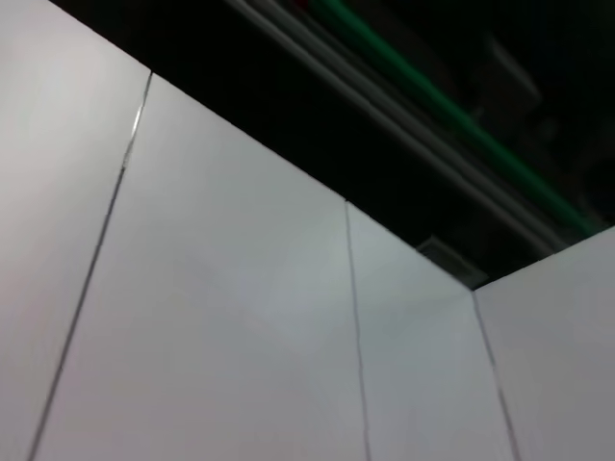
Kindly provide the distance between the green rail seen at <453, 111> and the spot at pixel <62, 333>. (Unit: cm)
~229.0 cm
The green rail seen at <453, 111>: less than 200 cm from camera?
No
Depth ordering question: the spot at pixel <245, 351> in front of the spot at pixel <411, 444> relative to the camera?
Yes
